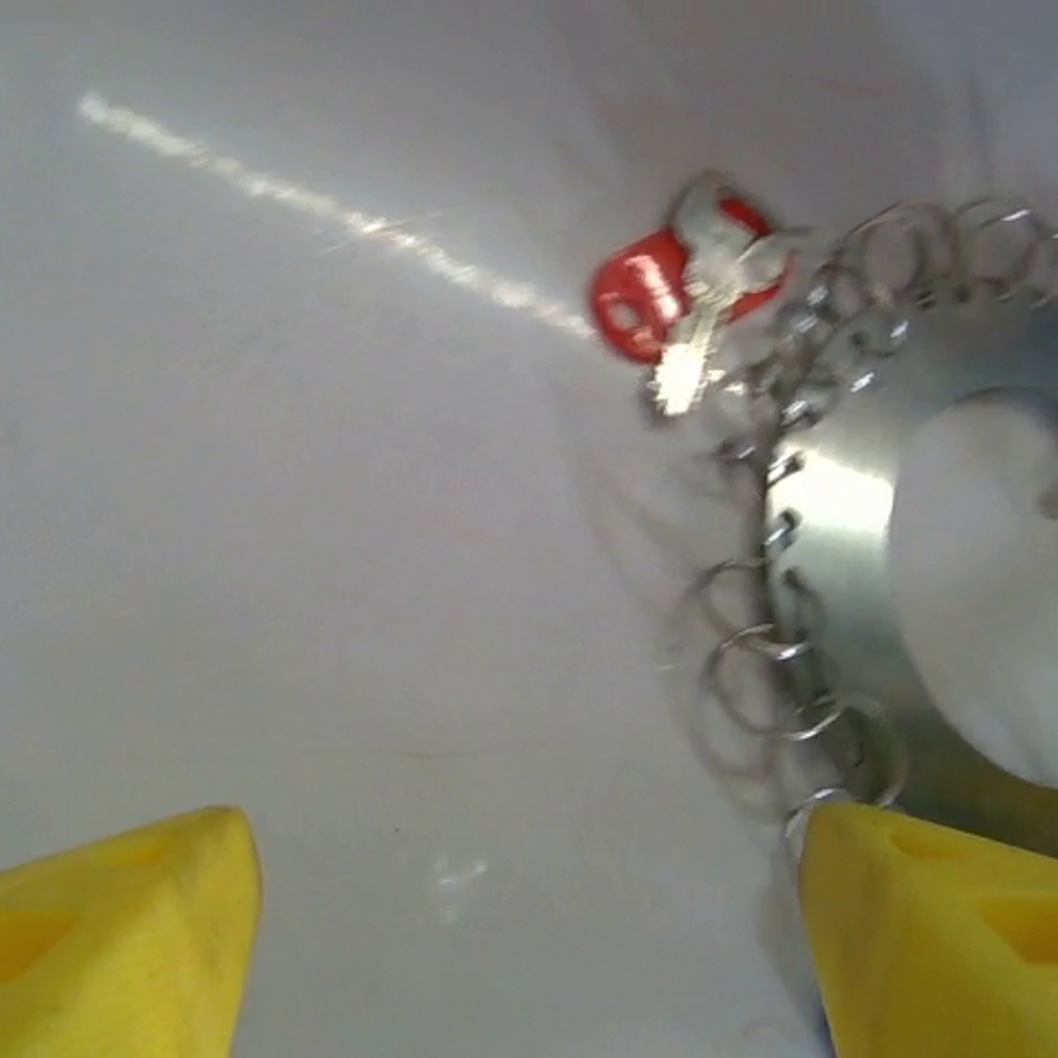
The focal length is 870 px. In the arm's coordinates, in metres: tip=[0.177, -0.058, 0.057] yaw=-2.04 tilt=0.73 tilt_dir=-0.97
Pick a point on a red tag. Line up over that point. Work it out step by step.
Red tag: at (638, 287)
Spot straight below the gripper: (414, 801)
Error right in the picture ≈ 0.041 m
Error up in the picture ≈ 0.089 m
Picture right, in the arm's axes = (cos(yaw), sin(yaw)) = (cos(-2.04), sin(-2.04)) = (-0.452, -0.892)
Picture up, in the arm's axes = (-sin(yaw), cos(yaw)) = (0.892, -0.452)
Move = error right × picture right + error up × picture up = 0.041 × (-0.452, -0.892) + 0.089 × (0.892, -0.452) = (0.061, -0.077) m
Goal = tip + move = (0.177, -0.058) + (0.061, -0.077) = (0.238, -0.135) m
Distance to move = √(0.061² + (-0.077)²) = 0.098 m
Lined up to begin with (within 0.02 m)? 0.098 ≥ 0.02, so no
